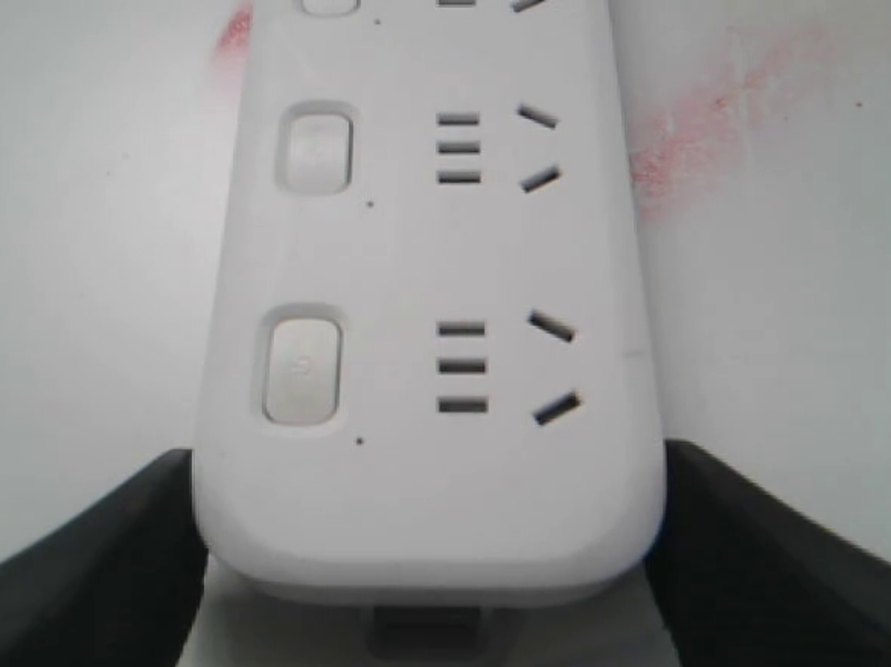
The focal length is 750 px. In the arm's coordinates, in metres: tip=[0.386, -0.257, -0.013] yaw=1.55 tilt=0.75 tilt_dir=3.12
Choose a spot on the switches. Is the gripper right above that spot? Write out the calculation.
Switches: at (303, 366)
Going straight down, the gripper lands at: (429, 542)
Error right in the picture: about -0.019 m
Error up in the picture: about 0.021 m
Picture right, in the arm's axes = (cos(yaw), sin(yaw)) = (cos(1.55), sin(1.55)) = (0.021, 1.000)
Picture up, in the arm's axes = (-sin(yaw), cos(yaw)) = (-1.000, 0.021)
Move = error right * picture right + error up * picture up = -0.019 * (0.021, 1.000) + 0.021 * (-1.000, 0.021) = (-0.021, -0.019) m
Goal = tip + move = (0.386, -0.257) + (-0.021, -0.019) = (0.365, -0.276) m
Length of the move = sqrt((-0.021)^2 + (-0.019)^2) = 0.028 m
Lined up (within 0.02 m)? 0.028 >= 0.02, so no
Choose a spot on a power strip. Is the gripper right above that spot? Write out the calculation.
Power strip: at (424, 305)
Going straight down, the gripper lands at: (429, 542)
Error right in the picture: about -0.002 m
Error up in the picture: about 0.030 m
Picture right, in the arm's axes = (cos(yaw), sin(yaw)) = (cos(1.55), sin(1.55)) = (0.021, 1.000)
Picture up, in the arm's axes = (-sin(yaw), cos(yaw)) = (-1.000, 0.021)
Move = error right * picture right + error up * picture up = -0.002 * (0.021, 1.000) + 0.030 * (-1.000, 0.021) = (-0.030, -0.001) m
Goal = tip + move = (0.386, -0.257) + (-0.030, -0.001) = (0.356, -0.258) m
Length of the move = sqrt((-0.030)^2 + (-0.001)^2) = 0.030 m
Lined up (within 0.02 m)? 0.030 >= 0.02, so no
